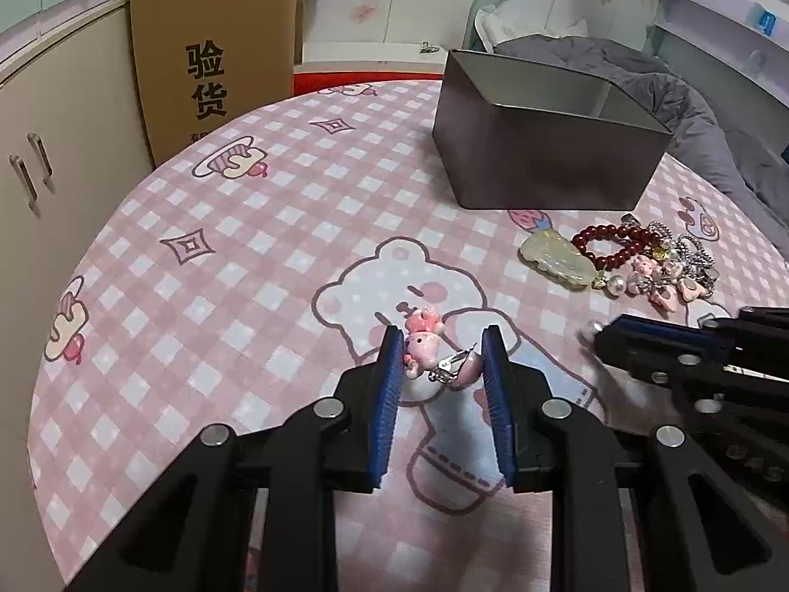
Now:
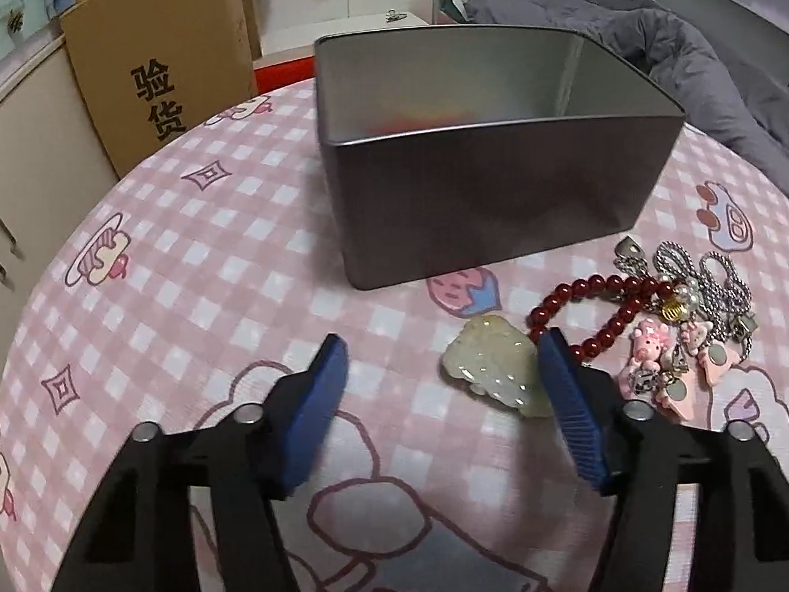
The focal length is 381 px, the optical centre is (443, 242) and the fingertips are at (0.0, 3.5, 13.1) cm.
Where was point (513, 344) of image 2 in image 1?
[563, 245]
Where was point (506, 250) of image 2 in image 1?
[554, 204]
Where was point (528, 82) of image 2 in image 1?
[570, 110]
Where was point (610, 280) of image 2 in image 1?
[620, 229]
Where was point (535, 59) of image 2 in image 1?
[577, 95]
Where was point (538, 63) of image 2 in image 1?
[578, 98]
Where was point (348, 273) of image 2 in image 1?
[458, 198]
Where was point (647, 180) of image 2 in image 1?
[642, 182]
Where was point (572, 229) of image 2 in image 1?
[594, 202]
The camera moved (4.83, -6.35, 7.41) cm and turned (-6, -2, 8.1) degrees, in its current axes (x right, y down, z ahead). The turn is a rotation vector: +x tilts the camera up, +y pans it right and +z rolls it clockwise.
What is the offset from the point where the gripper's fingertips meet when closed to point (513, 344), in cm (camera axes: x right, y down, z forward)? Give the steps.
Match in image 1: (563, 245)
Lens distortion: small
Without the rotation = (563, 245) rotated by (6, 2, -8.1) degrees = (575, 187)
Parallax in y = 187 - 344 = -157 px
Pixels from centre = 187 - 242 = -55 px
Depth = (focal length * move down - pixels from centre * move ahead) / parallax = (381 * (-6.35) - (-55) * 7.41) / (-157) = (-2419.35 - (-407.55)) / (-157) = -2011.8 / (-157) = 12.8 cm
Right of the camera ≈ 2.4 cm
Down from the camera ≈ 3.6 cm
Offset = (right, down, depth) - fingertips = (2.4, 3.6, 12.8) - (0.0, 3.5, 13.1) = (2.4, 0.1, -0.3) cm
Between the fingers? maybe
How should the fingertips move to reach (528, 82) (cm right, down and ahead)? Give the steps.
Match in image 1: (570, 110)
Lens distortion: too large to triangulate
Depth by eye ≈ 20.0 cm
Right of the camera ≈ 4.8 cm
Down from the camera ≈ -9.1 cm
Offset = (right, down, depth) - fingertips = (4.8, -9.1, 20.0) - (0.0, 3.5, 13.1) = (4.8, -12.6, 6.9) cm
Between the fingers? no
